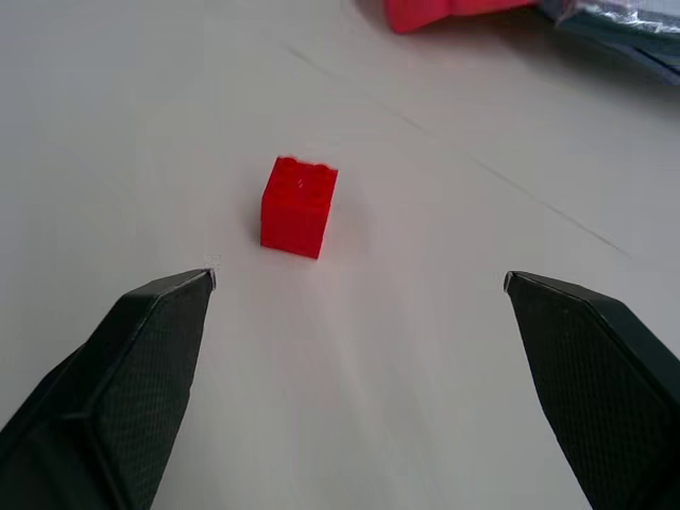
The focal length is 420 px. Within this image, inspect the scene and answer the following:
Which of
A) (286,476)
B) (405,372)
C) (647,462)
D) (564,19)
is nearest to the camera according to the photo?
(647,462)

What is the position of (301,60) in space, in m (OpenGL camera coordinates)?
(-0.026, 0.156, -0.335)

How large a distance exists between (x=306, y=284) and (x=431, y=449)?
93mm

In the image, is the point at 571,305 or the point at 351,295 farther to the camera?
the point at 351,295

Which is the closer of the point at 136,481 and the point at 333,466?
the point at 136,481

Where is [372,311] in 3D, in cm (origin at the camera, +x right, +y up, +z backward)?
(1.9, -2.8, -20.3)

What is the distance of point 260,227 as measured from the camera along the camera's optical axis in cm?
20.8

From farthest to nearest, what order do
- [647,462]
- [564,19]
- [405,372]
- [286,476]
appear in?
[564,19], [405,372], [286,476], [647,462]

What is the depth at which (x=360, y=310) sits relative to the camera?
203 mm

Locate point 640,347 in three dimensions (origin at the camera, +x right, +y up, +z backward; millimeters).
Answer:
(46, -14, -62)

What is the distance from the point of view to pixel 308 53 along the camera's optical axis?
34.1 cm

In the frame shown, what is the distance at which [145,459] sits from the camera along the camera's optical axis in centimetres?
6.5

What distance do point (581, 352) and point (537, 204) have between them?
0.224 m

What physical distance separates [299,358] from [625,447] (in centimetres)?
13.7

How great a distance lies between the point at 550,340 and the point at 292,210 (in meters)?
0.134

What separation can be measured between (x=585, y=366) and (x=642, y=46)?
0.395m

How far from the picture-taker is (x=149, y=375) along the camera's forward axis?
0.067m

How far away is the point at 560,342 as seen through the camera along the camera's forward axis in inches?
3.04

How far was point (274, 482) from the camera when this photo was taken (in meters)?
0.148

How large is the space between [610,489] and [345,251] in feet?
0.554

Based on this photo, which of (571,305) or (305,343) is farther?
(305,343)

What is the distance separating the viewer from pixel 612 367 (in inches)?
2.51

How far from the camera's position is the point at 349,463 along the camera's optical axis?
0.159 metres
